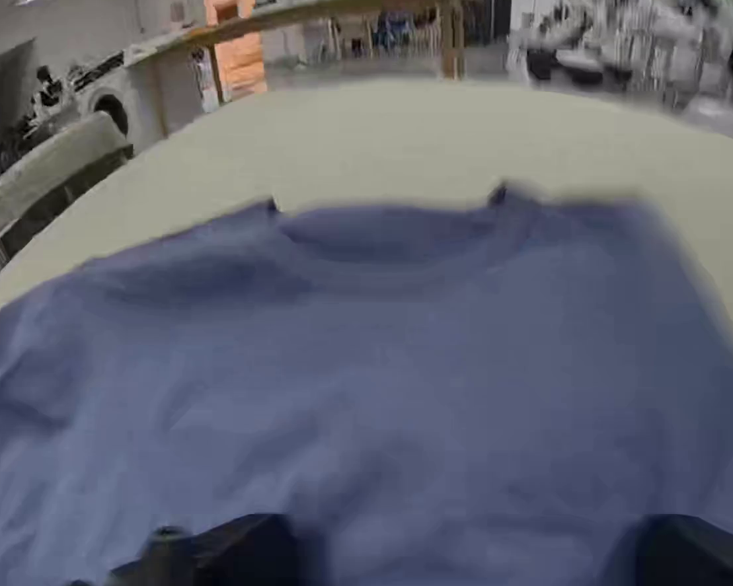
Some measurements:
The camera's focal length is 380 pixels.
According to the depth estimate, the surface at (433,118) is 18.5 inches from the camera.
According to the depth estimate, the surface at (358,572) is 4.3 inches from the camera.
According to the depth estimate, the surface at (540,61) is 105.1 inches from the camera.
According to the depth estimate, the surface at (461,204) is 10.3 inches from the camera.
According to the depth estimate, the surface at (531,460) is 4.8 inches from the camera.
